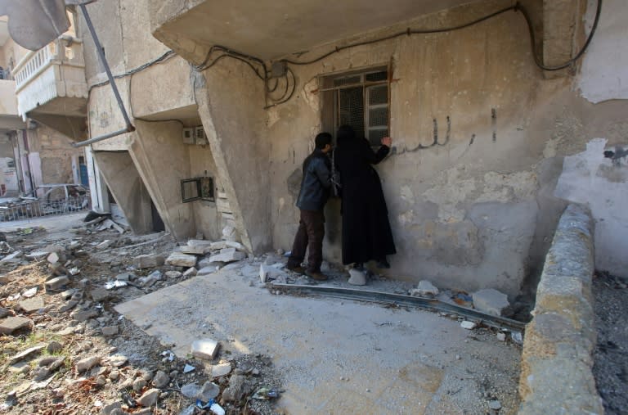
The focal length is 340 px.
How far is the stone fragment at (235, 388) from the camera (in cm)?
239.3
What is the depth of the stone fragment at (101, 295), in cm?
418.0
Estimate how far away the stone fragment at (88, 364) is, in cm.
283.4
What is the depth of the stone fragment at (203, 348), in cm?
290.6
